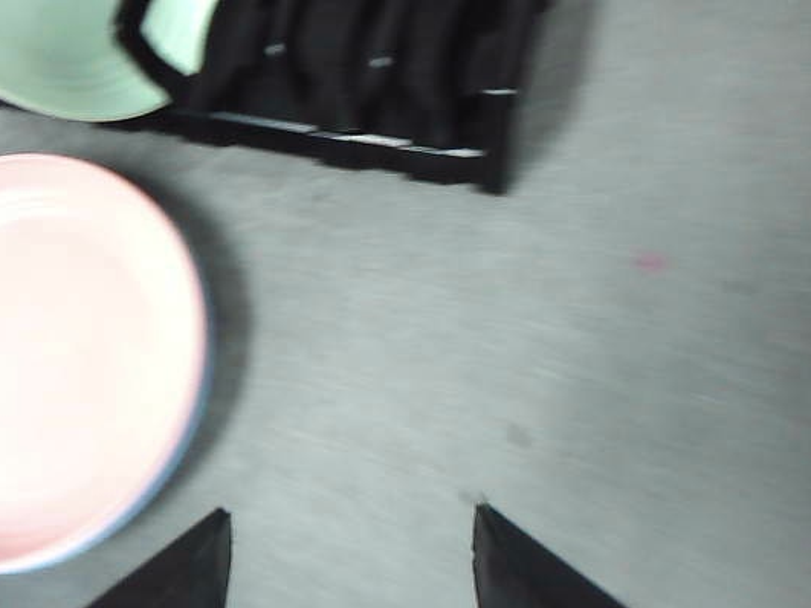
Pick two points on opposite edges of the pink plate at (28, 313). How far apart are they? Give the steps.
Actual size: about 19.9 cm
Opposite edges: (29, 155), (29, 567)
Apparent size = 567 - 155 = 412 px
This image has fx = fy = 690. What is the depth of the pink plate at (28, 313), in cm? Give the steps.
Depth = focal length * actual size / apparent size = 690 * 19.9 / 412 = 33.3 cm
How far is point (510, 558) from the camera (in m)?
0.098
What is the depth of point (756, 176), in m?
0.311
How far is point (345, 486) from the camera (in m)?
0.311
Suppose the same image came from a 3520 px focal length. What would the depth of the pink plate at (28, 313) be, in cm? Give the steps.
Depth = focal length * actual size / apparent size = 3520 * 19.9 / 412 = 170.0 cm
